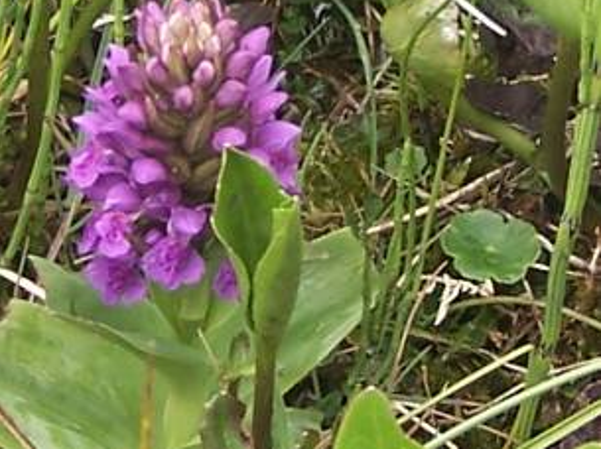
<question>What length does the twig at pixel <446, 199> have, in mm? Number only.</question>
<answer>36</answer>
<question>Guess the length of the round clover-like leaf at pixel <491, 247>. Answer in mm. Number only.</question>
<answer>21</answer>
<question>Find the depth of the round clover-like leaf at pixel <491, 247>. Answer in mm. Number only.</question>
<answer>556</answer>
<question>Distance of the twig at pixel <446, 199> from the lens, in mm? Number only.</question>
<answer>581</answer>
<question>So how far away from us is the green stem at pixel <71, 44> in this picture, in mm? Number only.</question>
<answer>555</answer>
